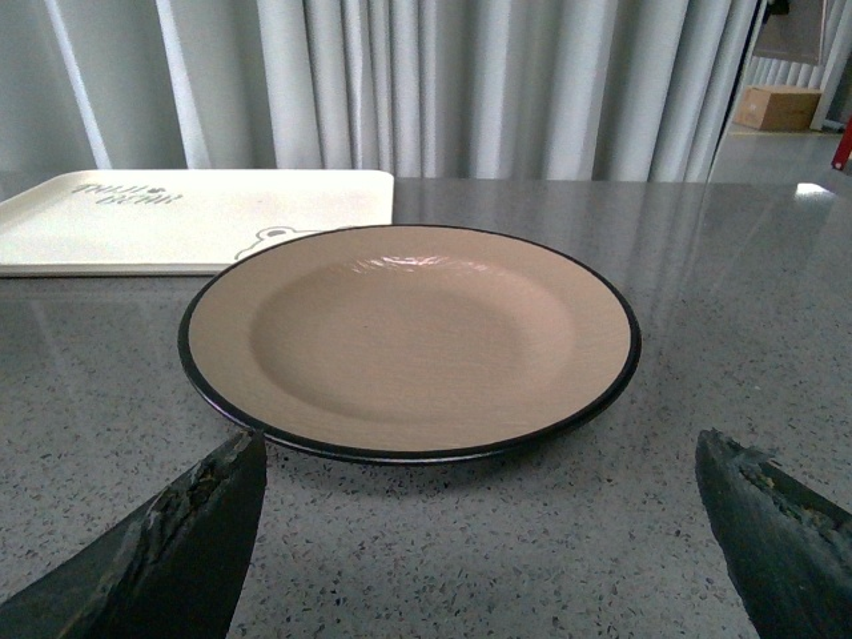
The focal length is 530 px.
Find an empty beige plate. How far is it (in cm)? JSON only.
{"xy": [412, 333], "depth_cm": 31.4}
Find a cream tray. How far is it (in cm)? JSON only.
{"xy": [188, 220], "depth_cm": 51.7}
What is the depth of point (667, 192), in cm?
64.0
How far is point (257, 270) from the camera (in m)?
0.312
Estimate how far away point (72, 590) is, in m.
0.062
